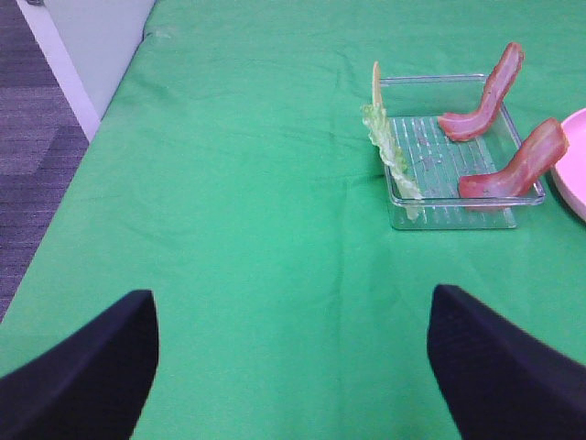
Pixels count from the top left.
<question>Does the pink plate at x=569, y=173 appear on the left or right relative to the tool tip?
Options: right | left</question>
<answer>right</answer>
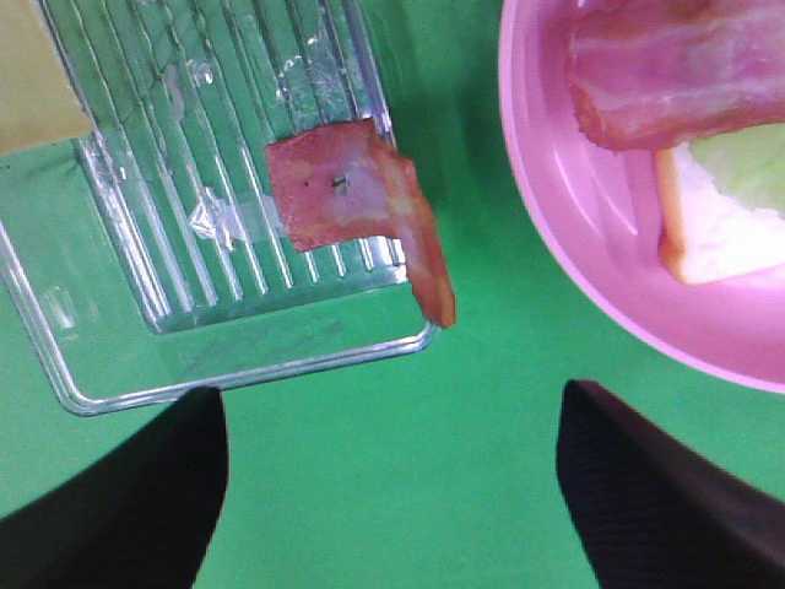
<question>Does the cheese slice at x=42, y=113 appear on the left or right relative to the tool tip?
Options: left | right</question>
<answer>left</answer>
